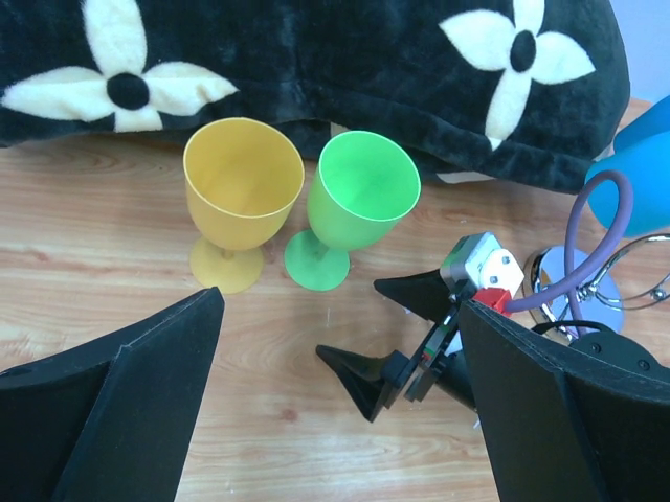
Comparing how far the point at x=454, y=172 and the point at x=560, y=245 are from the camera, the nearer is the point at x=454, y=172.
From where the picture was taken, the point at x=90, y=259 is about 386 mm away.
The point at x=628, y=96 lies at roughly 450 mm from the camera.
